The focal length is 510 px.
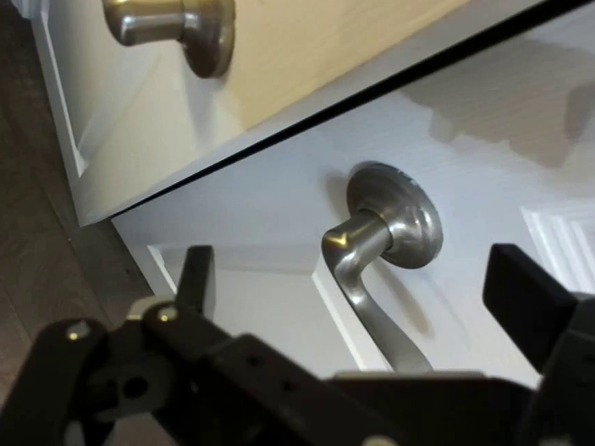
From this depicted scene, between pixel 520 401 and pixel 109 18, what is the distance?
0.222 m

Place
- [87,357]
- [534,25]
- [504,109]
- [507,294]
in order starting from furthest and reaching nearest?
[504,109] > [534,25] > [507,294] > [87,357]

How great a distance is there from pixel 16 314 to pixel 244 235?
76.2 centimetres

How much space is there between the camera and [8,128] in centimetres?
102.4

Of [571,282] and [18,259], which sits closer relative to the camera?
[571,282]

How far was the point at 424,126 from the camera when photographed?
0.243m

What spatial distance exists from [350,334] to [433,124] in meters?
0.235

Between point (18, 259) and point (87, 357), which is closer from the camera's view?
point (87, 357)

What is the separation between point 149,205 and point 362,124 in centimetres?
53.4

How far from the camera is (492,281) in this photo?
0.163 m

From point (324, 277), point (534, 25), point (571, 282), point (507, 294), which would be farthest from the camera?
point (324, 277)

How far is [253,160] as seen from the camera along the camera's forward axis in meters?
0.398

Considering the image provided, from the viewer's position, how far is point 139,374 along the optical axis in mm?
110

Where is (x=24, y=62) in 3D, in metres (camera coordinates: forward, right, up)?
(1.043, -0.587, 0.345)

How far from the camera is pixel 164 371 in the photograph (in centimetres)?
11.1

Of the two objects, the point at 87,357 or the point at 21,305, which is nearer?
the point at 87,357

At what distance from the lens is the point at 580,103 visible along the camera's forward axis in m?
0.184

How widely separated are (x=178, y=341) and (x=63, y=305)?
1079 mm

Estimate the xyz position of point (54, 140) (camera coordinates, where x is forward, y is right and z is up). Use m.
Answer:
(1.066, -0.532, 0.180)

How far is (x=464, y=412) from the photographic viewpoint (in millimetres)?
91

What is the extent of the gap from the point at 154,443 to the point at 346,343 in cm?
87.7

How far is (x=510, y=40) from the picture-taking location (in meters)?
0.190

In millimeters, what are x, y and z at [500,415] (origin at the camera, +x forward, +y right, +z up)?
(90, 35, -33)
